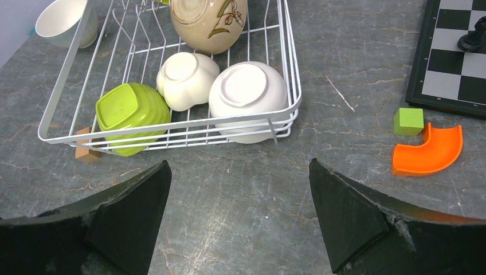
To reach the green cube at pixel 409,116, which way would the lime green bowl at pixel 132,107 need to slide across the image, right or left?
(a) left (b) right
(b) right
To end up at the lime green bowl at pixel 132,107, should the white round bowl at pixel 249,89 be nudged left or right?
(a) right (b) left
(b) left
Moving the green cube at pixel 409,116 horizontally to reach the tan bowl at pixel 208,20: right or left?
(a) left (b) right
(a) left
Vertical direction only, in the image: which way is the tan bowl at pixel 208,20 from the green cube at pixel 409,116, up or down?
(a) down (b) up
(b) up
